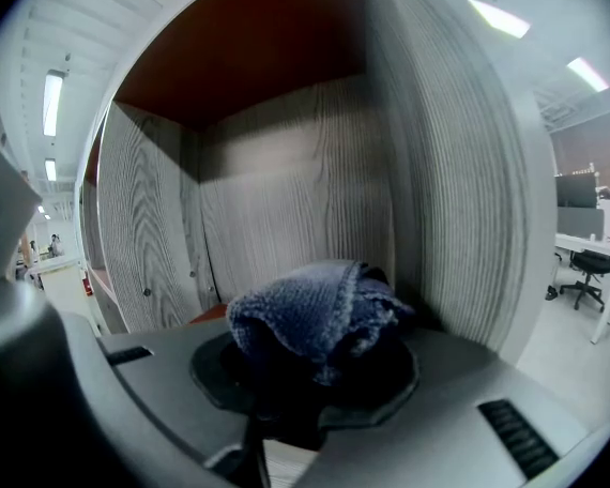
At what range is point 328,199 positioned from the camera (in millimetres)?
162

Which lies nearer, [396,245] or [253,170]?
[396,245]

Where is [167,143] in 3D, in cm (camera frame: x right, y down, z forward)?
(-17.8, -12.2, 14.7)

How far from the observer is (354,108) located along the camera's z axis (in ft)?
0.43

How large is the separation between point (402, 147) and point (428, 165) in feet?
0.12

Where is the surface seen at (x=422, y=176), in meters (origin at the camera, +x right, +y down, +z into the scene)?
(0.060, -0.033, 0.067)

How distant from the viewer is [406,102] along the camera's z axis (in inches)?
2.27

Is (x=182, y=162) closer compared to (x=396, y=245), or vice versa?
(x=396, y=245)

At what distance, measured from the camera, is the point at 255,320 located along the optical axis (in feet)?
0.21

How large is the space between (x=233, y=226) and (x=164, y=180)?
0.351 ft

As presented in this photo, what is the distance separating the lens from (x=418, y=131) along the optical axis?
0.185 ft

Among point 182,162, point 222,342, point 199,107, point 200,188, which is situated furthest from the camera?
point 200,188

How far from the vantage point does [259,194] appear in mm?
184

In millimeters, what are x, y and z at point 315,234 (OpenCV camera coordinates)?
(11, -10, 175)

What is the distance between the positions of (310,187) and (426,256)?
0.13 metres

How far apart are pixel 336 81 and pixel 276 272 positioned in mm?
235

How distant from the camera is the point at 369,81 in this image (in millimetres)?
103

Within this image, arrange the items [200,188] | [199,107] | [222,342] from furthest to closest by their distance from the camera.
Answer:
[200,188] > [199,107] > [222,342]

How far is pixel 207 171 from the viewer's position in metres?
0.20

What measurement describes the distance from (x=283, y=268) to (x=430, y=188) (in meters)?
0.17

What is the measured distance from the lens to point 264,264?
203 mm

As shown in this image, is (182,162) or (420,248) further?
(182,162)

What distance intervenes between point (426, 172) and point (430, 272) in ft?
0.16
